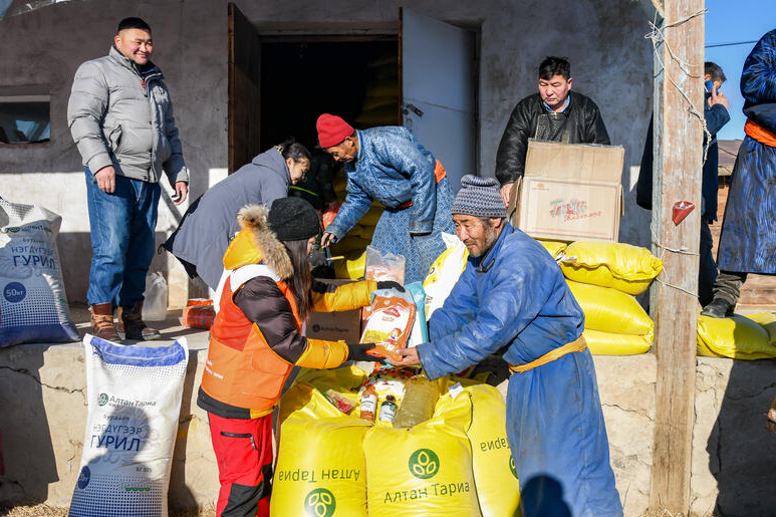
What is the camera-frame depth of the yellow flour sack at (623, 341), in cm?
395.9
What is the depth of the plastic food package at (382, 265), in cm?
431.2
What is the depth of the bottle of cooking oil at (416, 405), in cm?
341.8
